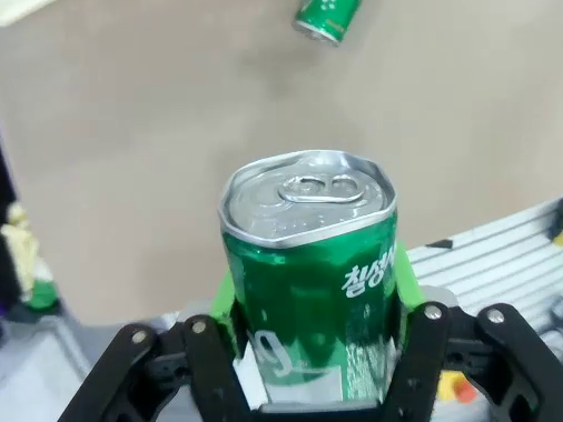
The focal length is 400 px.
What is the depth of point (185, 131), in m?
0.425
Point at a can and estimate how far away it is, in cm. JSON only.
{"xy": [309, 217], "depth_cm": 11.0}
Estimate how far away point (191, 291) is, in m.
0.461
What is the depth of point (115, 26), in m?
0.400
